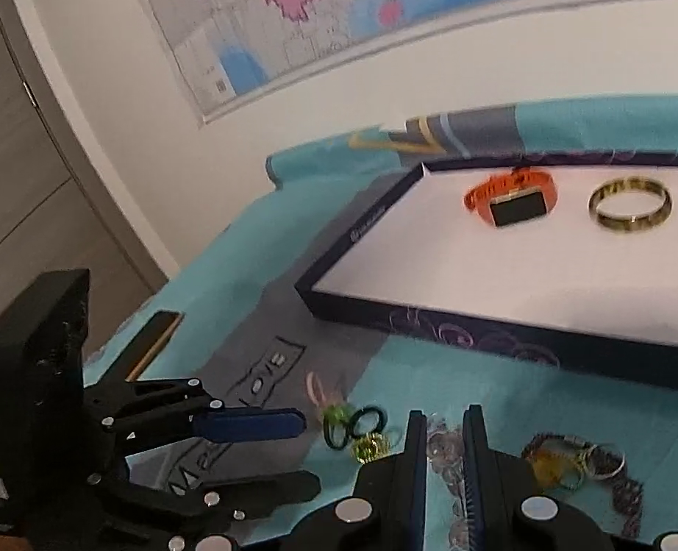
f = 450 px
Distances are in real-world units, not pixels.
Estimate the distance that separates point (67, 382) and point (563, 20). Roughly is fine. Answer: 449 millimetres
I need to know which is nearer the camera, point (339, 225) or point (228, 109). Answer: point (339, 225)
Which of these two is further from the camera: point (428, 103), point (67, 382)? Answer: point (428, 103)
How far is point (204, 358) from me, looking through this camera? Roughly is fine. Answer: 388 millimetres
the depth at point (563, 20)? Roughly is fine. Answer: 324 millimetres
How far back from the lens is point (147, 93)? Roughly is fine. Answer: 903 millimetres
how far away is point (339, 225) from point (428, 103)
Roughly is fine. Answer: 178 millimetres
